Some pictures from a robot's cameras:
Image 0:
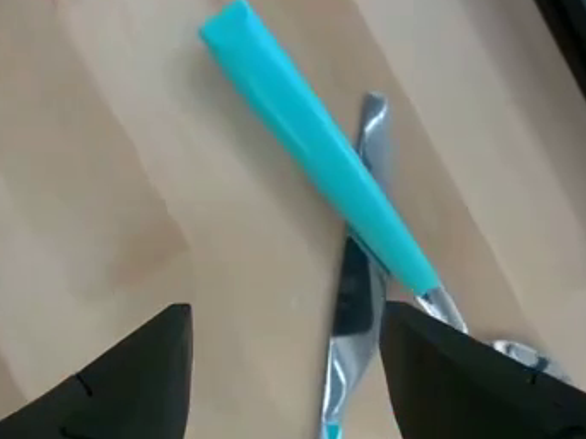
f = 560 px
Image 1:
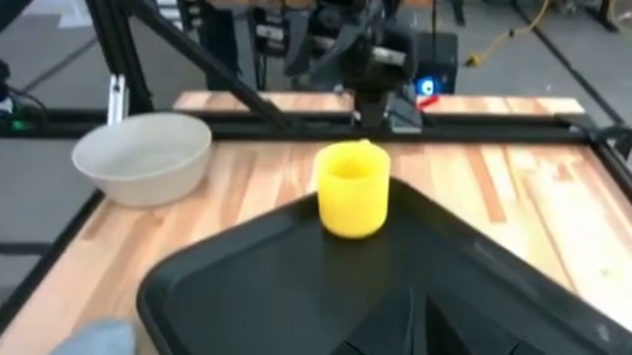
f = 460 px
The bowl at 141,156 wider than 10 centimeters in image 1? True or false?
True.
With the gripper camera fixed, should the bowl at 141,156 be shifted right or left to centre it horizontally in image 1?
Right.
